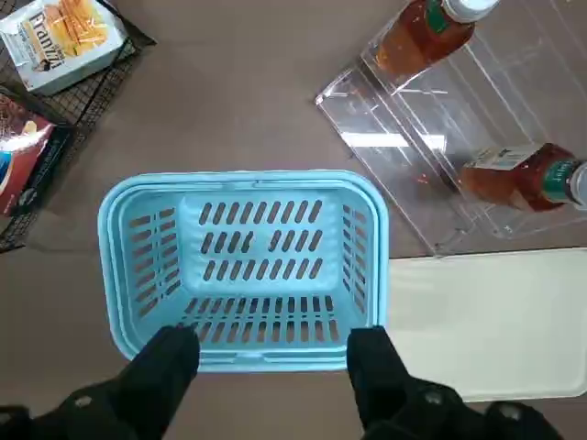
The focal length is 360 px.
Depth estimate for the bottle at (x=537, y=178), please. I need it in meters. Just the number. 0.340
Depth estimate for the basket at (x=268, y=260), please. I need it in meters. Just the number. 0.581
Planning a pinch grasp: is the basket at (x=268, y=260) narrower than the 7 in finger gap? no
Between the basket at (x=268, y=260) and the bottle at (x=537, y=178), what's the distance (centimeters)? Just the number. 38.3
